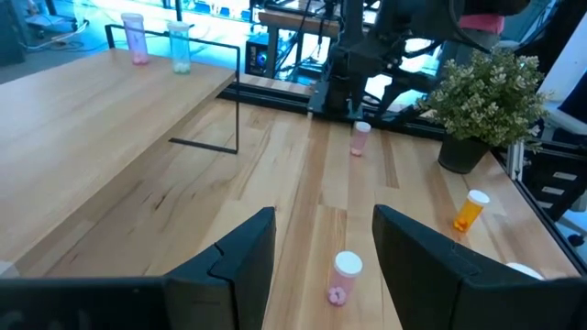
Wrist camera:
how far till the fingertips are even with the pink bottle at pixel (345, 273)
Tell me briefly.
Roughly 133 mm ahead of the tips.
gripper to the pink bottle at pixel (345, 273): go left or go right? Answer in a sentence.
I'd say right.
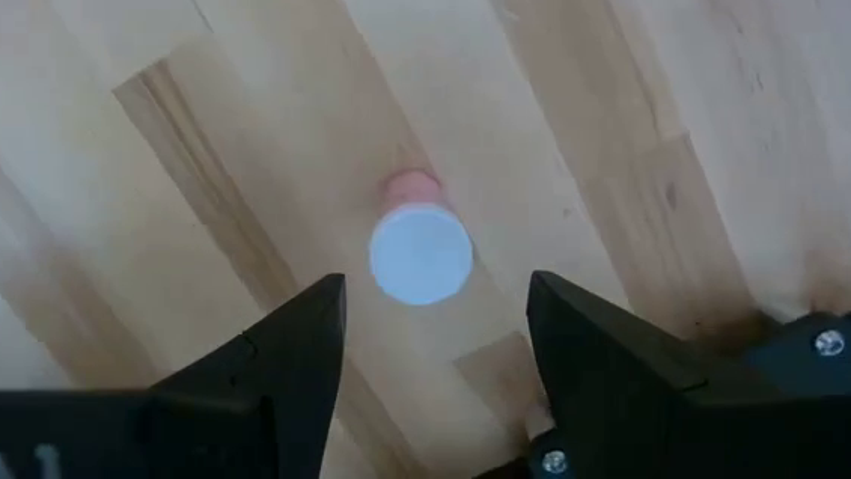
how far till the fingertips are even with the white cap at pixel (420, 250)
Tell me briefly.
Roughly 20 mm ahead of the tips.
